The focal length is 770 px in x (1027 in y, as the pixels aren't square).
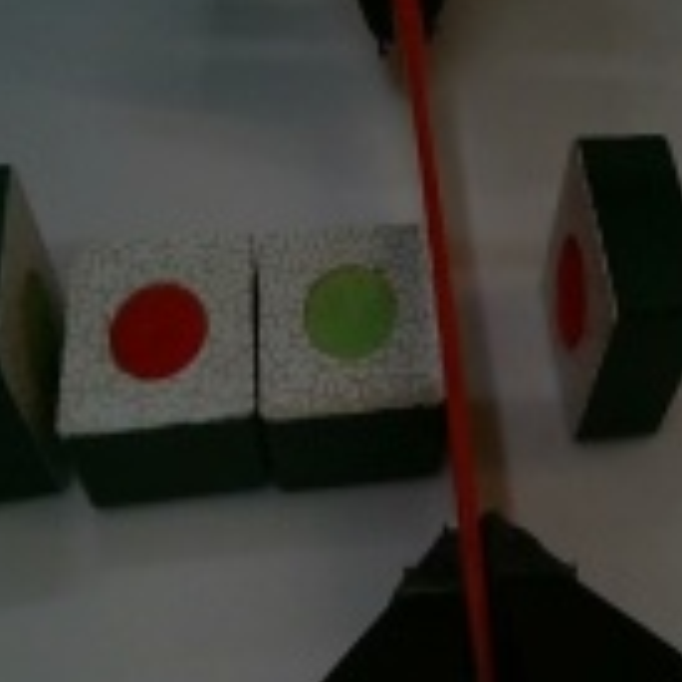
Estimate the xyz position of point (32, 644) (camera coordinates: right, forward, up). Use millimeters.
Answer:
(-55, 142, -41)

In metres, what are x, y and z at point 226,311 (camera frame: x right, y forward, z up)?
(-0.020, 0.146, 0.004)

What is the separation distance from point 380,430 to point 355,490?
0.016 metres

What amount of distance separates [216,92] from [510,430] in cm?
9.9

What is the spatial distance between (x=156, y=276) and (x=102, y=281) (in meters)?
0.010

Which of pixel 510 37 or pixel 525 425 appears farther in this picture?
pixel 510 37

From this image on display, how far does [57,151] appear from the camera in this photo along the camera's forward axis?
0.195 m

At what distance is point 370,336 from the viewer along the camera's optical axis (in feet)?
0.463

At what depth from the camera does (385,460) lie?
0.478 feet

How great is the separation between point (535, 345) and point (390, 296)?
4.0 centimetres

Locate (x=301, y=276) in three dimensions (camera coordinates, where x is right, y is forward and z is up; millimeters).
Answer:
(-7, 148, 9)

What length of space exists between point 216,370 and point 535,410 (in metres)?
0.066

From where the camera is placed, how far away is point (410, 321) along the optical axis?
14.2 cm

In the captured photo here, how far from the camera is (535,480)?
15.2 centimetres

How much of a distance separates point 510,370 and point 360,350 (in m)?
0.040

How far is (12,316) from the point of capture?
0.458ft

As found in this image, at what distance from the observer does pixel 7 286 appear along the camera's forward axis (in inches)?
5.44

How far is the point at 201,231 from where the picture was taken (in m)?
0.183

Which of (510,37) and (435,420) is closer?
(435,420)

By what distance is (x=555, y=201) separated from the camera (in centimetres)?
18.4

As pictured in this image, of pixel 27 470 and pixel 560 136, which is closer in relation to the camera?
pixel 27 470
